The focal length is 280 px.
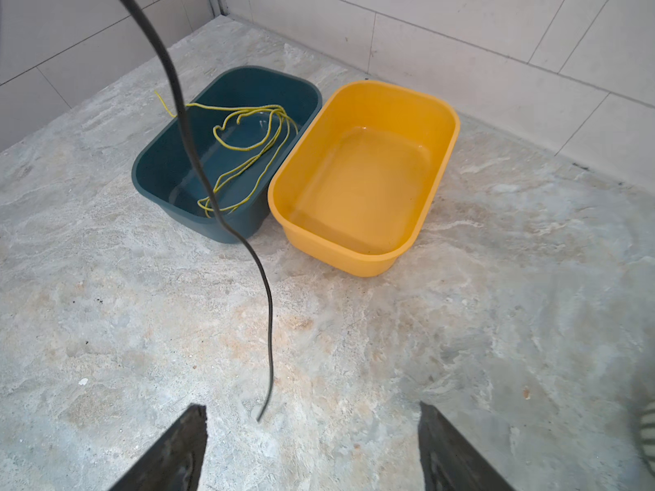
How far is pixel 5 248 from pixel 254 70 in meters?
0.406

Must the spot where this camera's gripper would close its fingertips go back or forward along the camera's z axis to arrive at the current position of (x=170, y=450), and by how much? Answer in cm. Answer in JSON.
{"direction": "back", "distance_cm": 2.3}

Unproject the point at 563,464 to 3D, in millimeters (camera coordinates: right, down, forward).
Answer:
(204, 177, 240)

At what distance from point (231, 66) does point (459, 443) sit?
623mm

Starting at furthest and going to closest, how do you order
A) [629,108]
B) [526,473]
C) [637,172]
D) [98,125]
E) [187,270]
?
[98,125] > [637,172] > [629,108] > [187,270] > [526,473]

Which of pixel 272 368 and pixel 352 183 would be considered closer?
pixel 272 368

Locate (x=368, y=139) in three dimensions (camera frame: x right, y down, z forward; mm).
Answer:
(58, -145, 425)

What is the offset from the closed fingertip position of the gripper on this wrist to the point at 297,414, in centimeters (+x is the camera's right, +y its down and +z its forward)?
(-2.2, 9.5, 16.3)

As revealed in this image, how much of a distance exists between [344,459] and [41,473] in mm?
282

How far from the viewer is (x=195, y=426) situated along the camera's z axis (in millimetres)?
79

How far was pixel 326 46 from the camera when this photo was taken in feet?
1.847

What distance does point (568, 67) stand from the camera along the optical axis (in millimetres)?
377

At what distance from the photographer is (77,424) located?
245mm

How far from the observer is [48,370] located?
0.269 meters

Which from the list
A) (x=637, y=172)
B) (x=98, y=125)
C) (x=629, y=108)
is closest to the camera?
(x=629, y=108)

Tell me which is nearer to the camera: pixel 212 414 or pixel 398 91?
pixel 212 414

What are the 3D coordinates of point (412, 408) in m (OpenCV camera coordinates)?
(0.080, 0.145, 0.259)

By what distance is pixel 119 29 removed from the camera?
0.539 meters

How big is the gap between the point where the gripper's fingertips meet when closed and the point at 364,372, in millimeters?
198

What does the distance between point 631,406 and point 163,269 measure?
497 mm

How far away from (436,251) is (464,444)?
0.286 meters

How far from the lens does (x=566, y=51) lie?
37.0 cm

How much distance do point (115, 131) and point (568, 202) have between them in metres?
0.671

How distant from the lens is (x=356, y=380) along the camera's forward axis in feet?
0.884

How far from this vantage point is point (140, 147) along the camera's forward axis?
429 millimetres

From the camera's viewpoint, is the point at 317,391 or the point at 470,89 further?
the point at 470,89

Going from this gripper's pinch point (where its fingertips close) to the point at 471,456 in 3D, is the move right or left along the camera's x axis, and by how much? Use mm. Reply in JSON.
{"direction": "right", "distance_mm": 43}
